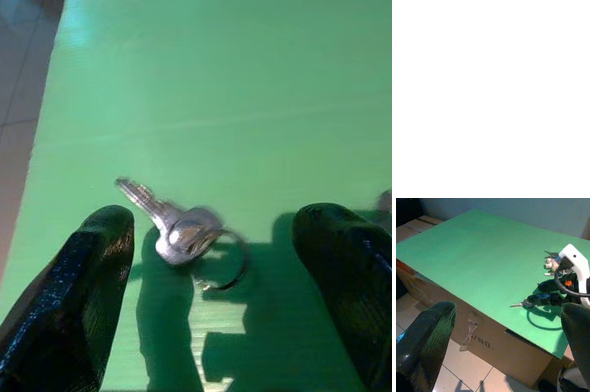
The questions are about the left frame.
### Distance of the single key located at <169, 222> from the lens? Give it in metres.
0.124 m

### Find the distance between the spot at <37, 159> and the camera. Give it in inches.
6.1 in

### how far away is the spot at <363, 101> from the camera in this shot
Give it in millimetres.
136 mm

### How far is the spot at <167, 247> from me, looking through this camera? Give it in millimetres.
118 mm

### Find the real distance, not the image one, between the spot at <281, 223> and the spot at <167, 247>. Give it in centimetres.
4.3 cm

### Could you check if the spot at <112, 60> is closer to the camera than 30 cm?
yes

